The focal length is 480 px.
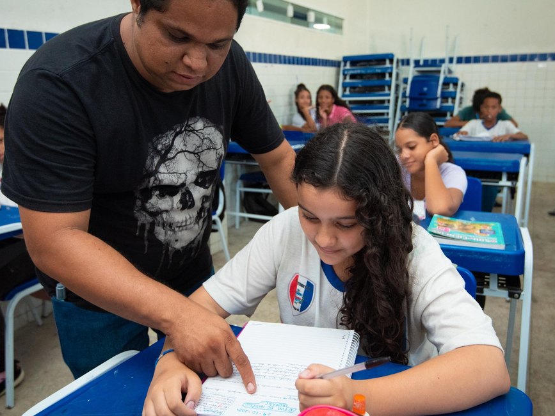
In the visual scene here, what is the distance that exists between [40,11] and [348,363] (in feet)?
8.05

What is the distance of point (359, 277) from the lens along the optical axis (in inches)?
37.6

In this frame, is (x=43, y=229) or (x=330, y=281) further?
(x=330, y=281)

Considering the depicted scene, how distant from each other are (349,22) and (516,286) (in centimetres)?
579

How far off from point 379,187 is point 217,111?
0.39 metres

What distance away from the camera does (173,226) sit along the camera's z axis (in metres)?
1.04

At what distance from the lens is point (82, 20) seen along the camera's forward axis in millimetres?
2679

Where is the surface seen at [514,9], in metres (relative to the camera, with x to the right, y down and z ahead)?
(2.86, -2.40, 5.98)

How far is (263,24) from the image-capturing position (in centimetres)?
449

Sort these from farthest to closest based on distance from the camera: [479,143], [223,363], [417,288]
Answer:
1. [479,143]
2. [417,288]
3. [223,363]

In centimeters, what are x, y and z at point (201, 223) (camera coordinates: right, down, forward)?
(-18, 4, 112)

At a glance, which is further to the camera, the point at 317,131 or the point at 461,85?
the point at 461,85

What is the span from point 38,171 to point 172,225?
331 millimetres

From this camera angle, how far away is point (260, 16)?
446cm

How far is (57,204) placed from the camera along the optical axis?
768 millimetres

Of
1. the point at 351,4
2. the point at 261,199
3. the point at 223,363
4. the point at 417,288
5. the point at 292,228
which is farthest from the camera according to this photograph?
the point at 351,4

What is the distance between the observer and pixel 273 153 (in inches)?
47.6

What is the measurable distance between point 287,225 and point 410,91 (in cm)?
515

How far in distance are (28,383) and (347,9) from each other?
235 inches

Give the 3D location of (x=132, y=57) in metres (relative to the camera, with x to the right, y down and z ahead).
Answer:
(-0.27, -0.28, 0.88)

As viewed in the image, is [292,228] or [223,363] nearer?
[223,363]

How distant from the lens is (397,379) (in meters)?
0.73

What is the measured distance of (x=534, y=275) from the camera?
316cm
